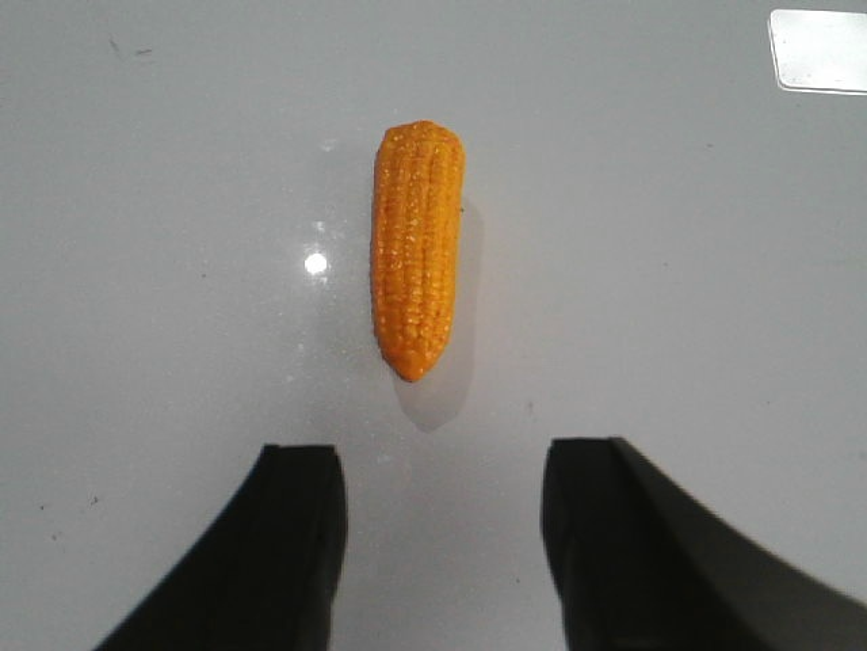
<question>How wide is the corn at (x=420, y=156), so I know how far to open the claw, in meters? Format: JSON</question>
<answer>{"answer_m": 0.041}</answer>
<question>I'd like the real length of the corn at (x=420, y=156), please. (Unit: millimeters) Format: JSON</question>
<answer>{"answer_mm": 132}</answer>
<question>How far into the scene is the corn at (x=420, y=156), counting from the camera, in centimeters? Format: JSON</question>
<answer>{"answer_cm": 32.9}</answer>
